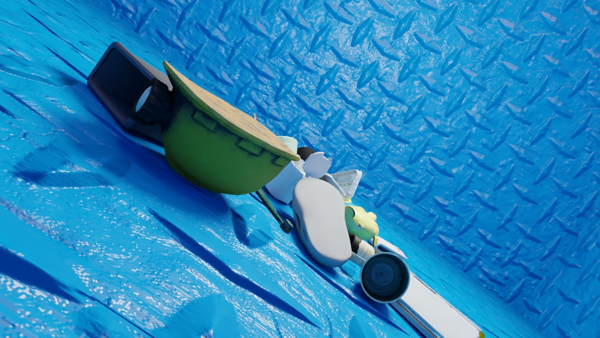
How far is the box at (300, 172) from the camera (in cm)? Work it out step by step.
Edge pixels: (271, 195), (324, 153)
Physical size across the line of sight ≈ 15.4 cm
Size in the image = √((324 − 271)² + (195 − 153)²) = 68 px
Focal length ≈ 430 px
Distance from the camera = focal length × physical size ÷ size in the image = 430 × 15.4 ÷ 68 = 97.4 cm
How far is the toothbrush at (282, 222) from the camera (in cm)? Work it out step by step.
Edge pixels: (256, 191), (290, 231)
Physical size across the line of sight ≈ 10.4 cm
Size in the image = √((290 − 256)² + (231 − 191)²) = 52 px
Distance from the camera = focal length × physical size ÷ size in the image = 430 × 10.4 ÷ 52 = 86.0 cm
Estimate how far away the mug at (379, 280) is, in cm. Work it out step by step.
Edge pixels: (352, 252), (405, 292)
Physical size across the line of sight ≈ 11.7 cm
Size in the image = √((405 − 352)² + (292 − 252)²) = 66 px
Distance from the camera = focal length × physical size ÷ size in the image = 430 × 11.7 ÷ 66 = 76.2 cm
